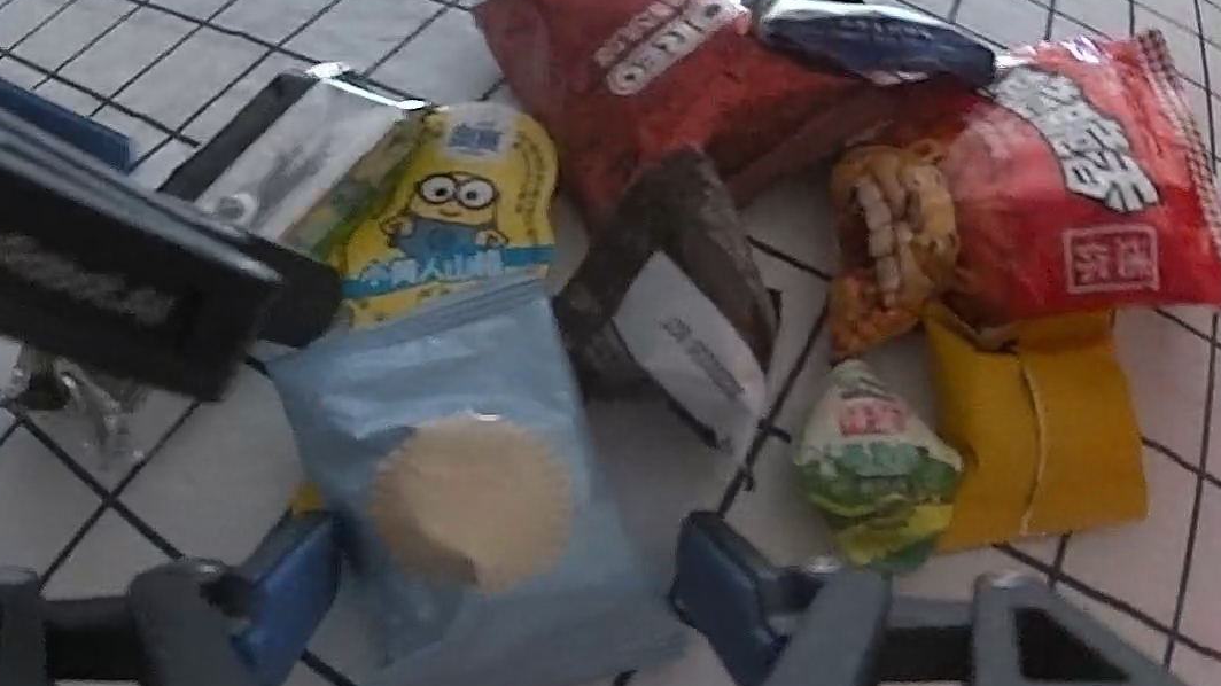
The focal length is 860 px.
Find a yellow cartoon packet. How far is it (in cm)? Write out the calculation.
Location: (465, 216)
Edges: (351, 232), (556, 172)
Apparent size = √((556 - 351)² + (232 - 172)²) = 214 px
True size ≈ 5.4 cm
Depth = focal length · true size / apparent size = 860 · 5.4 / 214 = 21.7 cm
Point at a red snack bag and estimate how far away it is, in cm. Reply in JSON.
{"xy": [631, 51], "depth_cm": 20.6}
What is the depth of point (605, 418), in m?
0.19
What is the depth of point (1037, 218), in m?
0.16
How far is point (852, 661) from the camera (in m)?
0.07
